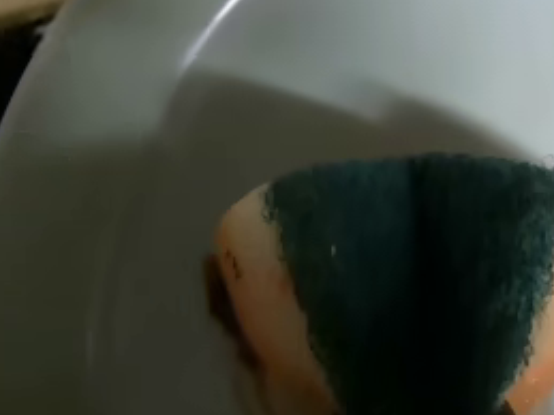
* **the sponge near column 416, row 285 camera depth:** 3.1 inches.
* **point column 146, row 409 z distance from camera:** 4.3 inches.
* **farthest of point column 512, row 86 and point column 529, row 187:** Point column 512, row 86.
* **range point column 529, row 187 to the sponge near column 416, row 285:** 0.7 inches.
